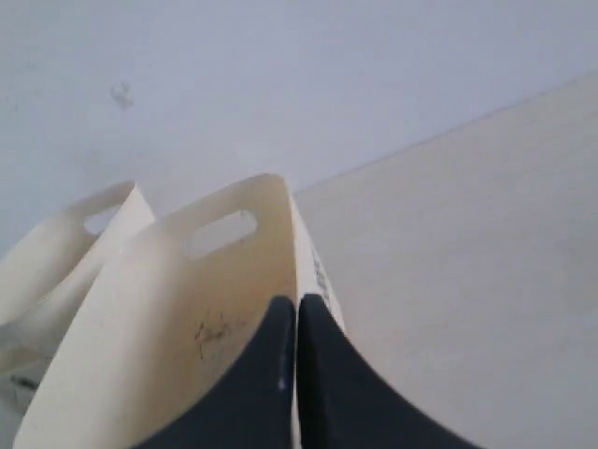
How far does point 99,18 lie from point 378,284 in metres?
0.47

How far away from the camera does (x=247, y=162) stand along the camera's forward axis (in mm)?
673

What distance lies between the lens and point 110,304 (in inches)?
14.95

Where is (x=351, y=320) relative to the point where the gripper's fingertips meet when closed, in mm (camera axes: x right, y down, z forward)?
(51, 78, 316)

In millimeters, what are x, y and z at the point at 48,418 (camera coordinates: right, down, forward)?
(-149, 128, 276)

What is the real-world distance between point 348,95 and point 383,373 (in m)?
0.38

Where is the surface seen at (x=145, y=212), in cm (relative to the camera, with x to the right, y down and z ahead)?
(-18.3, 1.1, 55.3)

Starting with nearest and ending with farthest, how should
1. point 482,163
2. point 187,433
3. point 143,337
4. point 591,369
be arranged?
point 187,433
point 591,369
point 143,337
point 482,163

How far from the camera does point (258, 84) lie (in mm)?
615

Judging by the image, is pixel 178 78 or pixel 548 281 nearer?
pixel 548 281

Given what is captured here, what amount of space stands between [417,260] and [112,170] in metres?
0.46

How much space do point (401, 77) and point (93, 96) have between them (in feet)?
1.35

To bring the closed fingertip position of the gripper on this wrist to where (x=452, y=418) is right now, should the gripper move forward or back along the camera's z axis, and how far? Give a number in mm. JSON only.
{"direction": "forward", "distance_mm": 194}

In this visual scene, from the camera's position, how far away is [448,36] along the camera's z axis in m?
0.58

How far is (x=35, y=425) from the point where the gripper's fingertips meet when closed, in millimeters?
229

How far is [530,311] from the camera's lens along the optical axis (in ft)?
1.18

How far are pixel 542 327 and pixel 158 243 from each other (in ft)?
1.07

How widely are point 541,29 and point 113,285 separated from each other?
570mm

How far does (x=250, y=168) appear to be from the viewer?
678 mm

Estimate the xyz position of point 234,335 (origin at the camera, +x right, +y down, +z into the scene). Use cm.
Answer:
(-6.4, 13.4, 47.3)

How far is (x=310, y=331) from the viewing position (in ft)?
0.31

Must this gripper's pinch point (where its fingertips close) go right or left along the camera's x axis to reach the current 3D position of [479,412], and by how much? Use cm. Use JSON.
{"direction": "right", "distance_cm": 12.2}

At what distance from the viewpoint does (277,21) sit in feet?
1.88

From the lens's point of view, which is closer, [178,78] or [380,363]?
[380,363]

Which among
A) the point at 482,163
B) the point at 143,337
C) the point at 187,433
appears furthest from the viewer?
the point at 482,163

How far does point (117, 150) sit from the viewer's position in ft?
2.18
